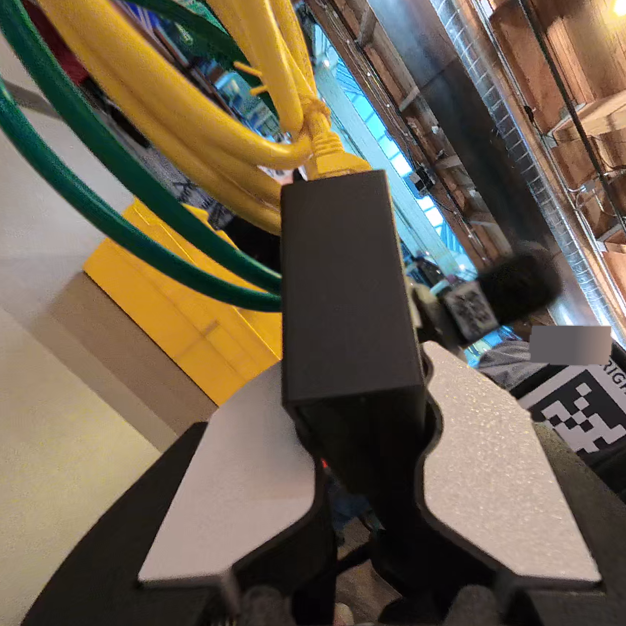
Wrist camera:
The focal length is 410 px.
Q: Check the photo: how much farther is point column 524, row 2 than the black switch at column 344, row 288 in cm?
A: Behind the black switch at column 344, row 288, at a greater camera distance, sits point column 524, row 2, by 299cm.
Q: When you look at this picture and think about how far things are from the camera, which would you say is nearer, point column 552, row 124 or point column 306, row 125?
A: Depth-wise, of point column 552, row 124 and point column 306, row 125, the nearer is point column 306, row 125.
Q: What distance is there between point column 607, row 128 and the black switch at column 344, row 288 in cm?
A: The estimated distance from the black switch at column 344, row 288 to point column 607, row 128 is 414cm.
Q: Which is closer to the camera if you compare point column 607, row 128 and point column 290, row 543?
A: Measured from the camera, the closer of point column 607, row 128 and point column 290, row 543 is point column 290, row 543.
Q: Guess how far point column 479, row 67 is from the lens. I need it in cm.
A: In camera coordinates, point column 479, row 67 has a depth of 365cm.
